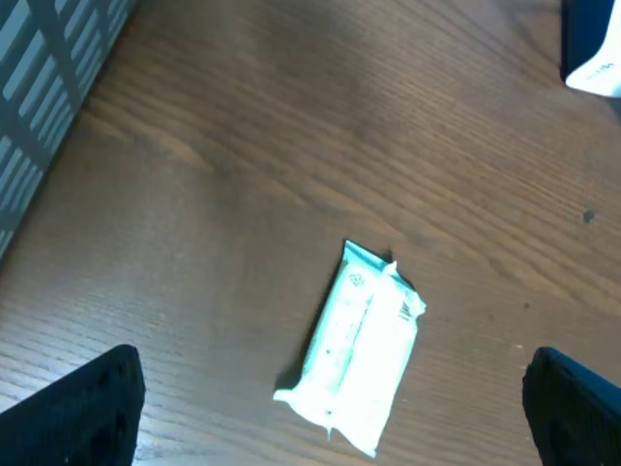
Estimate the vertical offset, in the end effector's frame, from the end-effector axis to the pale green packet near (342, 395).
18.8 centimetres down
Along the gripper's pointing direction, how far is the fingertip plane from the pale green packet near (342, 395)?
roughly 16.3 centimetres
